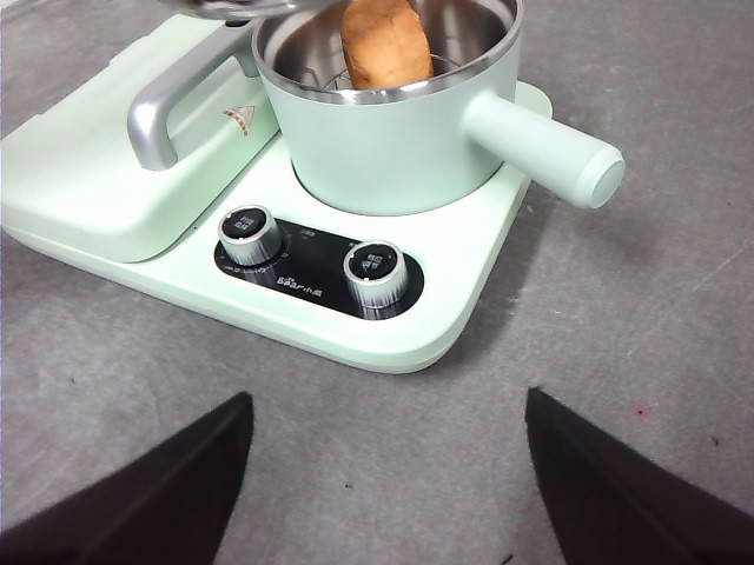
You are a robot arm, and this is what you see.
how far do I still have to push forward to be even with the steamer at [395, 131]
Give it in millimeters.
=> 187 millimeters
how far do I still have to push forward to be even with the orange-brown potato at [385, 44]
Give it in millimeters.
=> 235 millimeters
hand lined up w/ the orange-brown potato at [385, 44] to within 40 millimeters?
=> no
How much should the claw move across and up or down to aim at the steamer at [395, 131] (millimeters)?
=> right: 4 millimeters; up: 44 millimeters
